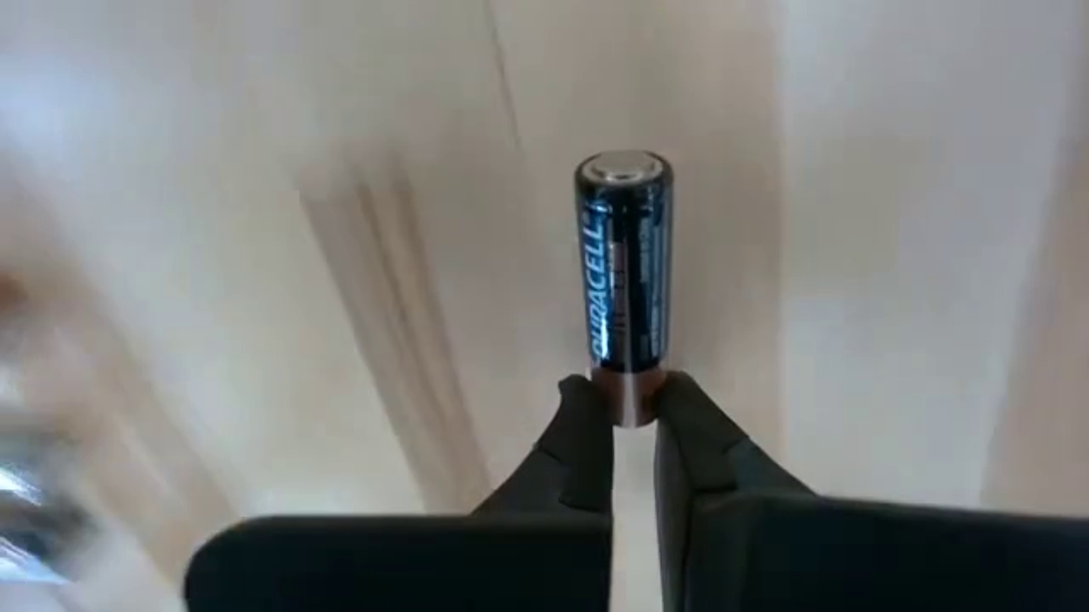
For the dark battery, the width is 0.5 in.
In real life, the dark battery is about 1.5 in long.
